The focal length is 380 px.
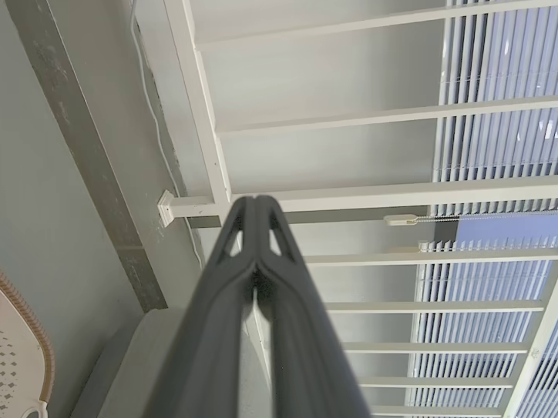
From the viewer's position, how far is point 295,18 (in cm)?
88.4

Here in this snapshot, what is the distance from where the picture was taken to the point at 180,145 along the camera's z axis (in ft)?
3.548

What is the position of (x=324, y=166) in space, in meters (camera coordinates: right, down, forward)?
(0.129, -0.126, 1.127)

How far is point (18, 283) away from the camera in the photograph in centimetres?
55.4

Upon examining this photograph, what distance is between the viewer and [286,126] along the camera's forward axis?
0.799 metres

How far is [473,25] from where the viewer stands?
74.3cm

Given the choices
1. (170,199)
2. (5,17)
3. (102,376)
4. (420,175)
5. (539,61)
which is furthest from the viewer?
(420,175)

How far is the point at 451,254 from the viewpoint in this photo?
102.1 centimetres

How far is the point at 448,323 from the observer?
1206mm

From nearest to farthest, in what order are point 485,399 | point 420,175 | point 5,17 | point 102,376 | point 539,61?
1. point 5,17
2. point 102,376
3. point 539,61
4. point 420,175
5. point 485,399

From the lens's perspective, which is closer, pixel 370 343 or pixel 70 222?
pixel 70 222

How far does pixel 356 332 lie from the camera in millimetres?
1334

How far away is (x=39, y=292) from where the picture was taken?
0.600 m

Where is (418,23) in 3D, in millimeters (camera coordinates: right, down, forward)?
(324, -433, 884)

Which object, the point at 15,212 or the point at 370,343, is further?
the point at 370,343

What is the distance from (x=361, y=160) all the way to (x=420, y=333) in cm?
57.9

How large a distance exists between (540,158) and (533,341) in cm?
54.0

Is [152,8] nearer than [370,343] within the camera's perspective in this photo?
Yes

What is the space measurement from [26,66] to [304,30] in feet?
1.598

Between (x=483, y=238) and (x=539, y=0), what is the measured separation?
58.8 centimetres

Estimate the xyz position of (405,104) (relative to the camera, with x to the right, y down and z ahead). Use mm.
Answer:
(325, -274, 1002)

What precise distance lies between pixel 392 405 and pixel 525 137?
102.3cm

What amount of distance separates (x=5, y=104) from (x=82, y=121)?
13.2 centimetres
